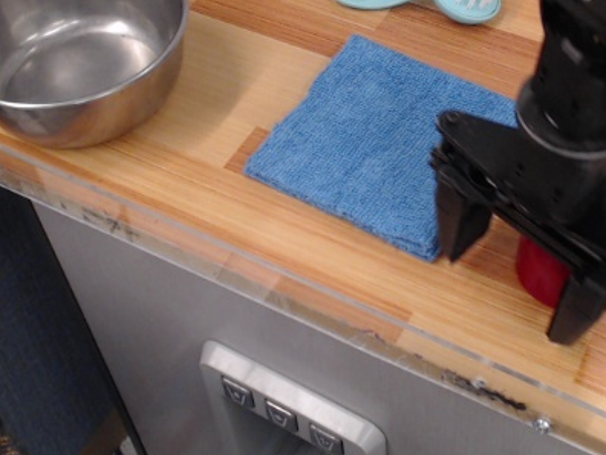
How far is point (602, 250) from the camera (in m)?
0.326
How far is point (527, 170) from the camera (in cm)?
32.8
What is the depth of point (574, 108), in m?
0.290
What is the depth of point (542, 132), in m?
0.301
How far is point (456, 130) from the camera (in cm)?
35.8
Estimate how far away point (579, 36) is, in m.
0.283
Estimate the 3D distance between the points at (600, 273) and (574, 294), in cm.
1.3
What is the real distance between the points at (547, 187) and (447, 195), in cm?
5.3
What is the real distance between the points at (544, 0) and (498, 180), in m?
0.082
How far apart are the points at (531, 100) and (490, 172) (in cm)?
4.6
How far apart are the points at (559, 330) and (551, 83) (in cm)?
11.8
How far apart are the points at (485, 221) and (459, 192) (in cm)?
4.5
